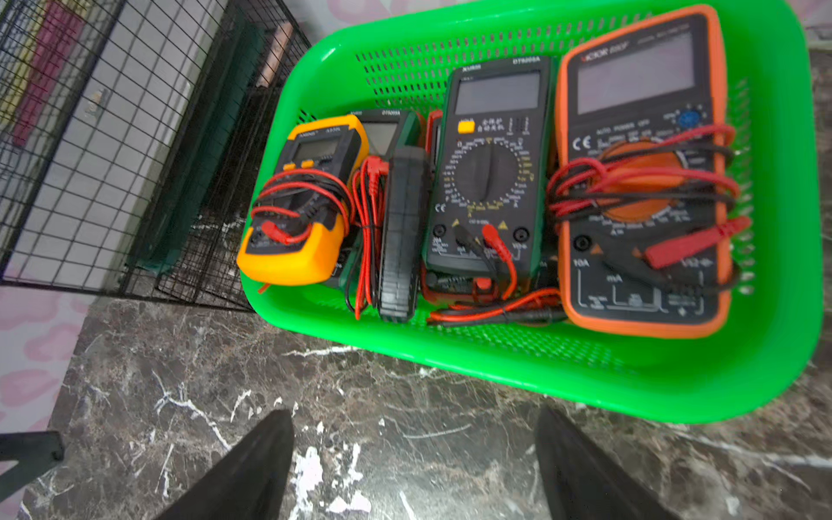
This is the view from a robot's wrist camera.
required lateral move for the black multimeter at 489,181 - Right
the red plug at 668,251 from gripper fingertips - 15.1 centimeters
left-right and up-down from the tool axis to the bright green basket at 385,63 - Left by 2.9 centimeters, up by 12.2 centimeters
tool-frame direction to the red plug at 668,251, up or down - Up
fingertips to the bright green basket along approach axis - 27.6 centimeters
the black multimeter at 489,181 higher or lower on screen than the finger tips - Higher
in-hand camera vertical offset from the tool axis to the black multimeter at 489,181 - Up by 4.2 centimeters
